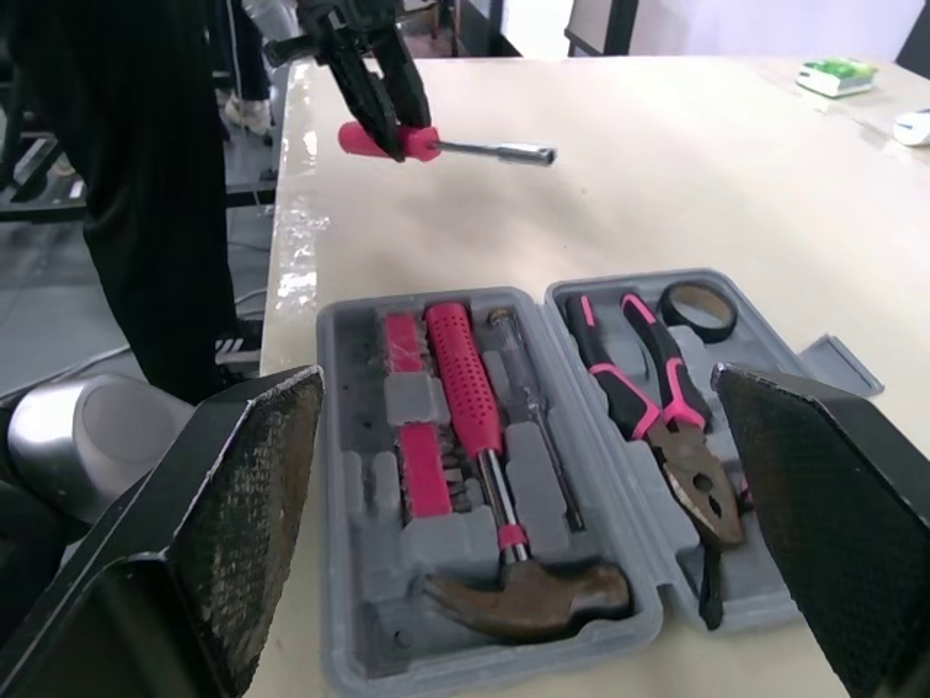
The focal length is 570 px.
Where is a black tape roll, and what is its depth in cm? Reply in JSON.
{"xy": [686, 301], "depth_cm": 33.9}
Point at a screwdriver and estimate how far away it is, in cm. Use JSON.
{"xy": [425, 146], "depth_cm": 36.3}
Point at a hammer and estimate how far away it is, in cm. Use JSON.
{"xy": [541, 604], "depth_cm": 21.0}
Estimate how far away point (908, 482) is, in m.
0.061
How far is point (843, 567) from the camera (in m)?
0.067
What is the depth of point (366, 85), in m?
0.332
